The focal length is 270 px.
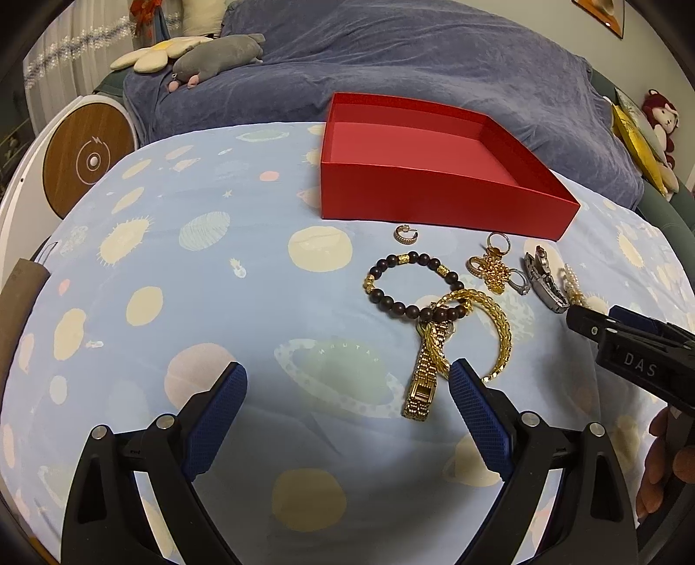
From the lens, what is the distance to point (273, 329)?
0.147m

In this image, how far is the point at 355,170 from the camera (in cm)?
16.7

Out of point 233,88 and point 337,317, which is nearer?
point 337,317

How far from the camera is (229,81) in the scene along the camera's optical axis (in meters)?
0.644

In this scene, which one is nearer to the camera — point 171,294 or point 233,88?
point 171,294

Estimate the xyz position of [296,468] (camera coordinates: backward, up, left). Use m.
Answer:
(-0.104, -0.082, 0.025)

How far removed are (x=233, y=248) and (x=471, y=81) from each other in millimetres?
1135

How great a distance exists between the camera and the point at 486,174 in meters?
0.277

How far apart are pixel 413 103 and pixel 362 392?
1.246ft

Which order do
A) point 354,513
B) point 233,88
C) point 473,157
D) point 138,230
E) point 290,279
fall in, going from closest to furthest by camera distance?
1. point 354,513
2. point 290,279
3. point 138,230
4. point 473,157
5. point 233,88

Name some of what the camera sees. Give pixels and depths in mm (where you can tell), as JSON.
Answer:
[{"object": "gold watch", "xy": [425, 369], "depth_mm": 135}, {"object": "blue-grey throw", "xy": [434, 56]}, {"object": "gold bangle", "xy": [503, 334]}, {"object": "dark bead bracelet", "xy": [414, 287]}, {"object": "small hoop earring", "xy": [405, 234]}, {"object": "empty red box", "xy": [438, 200], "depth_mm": 186}]

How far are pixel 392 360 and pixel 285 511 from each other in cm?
9.7

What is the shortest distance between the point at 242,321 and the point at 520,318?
181 mm

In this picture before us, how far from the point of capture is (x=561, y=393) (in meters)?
0.125

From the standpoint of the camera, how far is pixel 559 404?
12.1 cm

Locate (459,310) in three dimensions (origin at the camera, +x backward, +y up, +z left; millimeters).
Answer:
(-151, -11, -66)

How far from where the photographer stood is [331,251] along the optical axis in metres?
0.184

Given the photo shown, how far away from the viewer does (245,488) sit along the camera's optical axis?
9.5 cm
